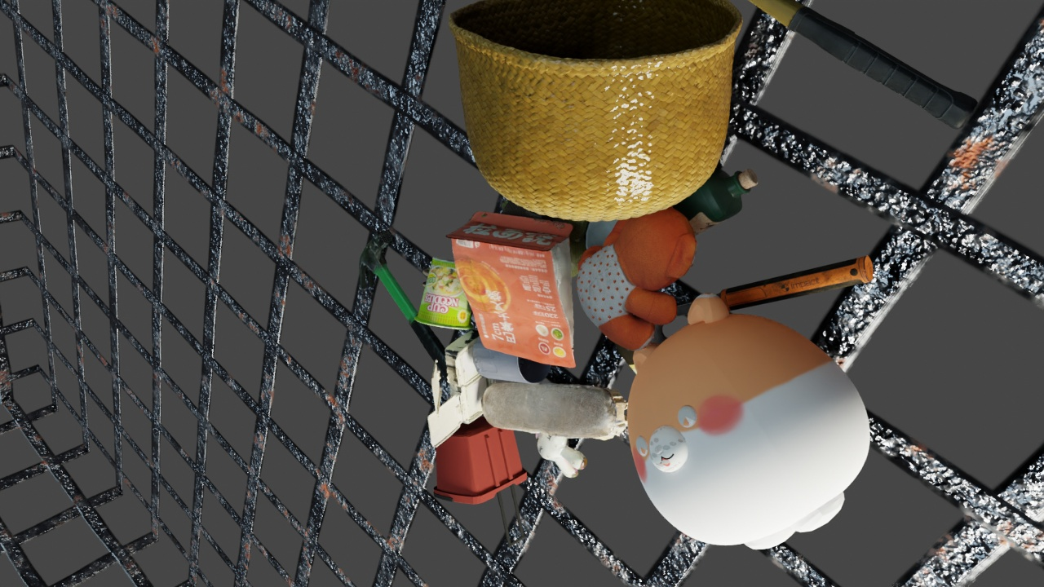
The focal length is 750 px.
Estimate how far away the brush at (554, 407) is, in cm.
118.9
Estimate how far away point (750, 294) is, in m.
0.924
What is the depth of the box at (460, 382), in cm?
123.2
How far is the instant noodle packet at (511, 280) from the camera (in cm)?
106.4
